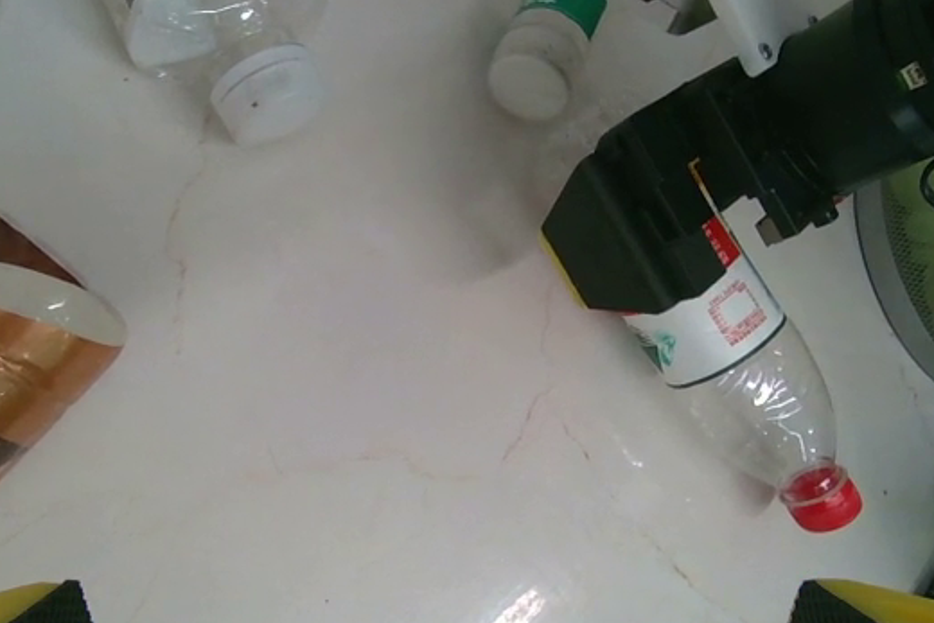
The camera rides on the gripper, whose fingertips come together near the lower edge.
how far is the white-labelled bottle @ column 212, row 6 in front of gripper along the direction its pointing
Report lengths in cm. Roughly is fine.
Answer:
19
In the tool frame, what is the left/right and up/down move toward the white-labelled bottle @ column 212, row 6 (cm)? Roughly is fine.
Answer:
left by 7, up by 8
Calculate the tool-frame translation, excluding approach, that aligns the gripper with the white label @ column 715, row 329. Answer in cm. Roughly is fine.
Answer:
right by 12, down by 5
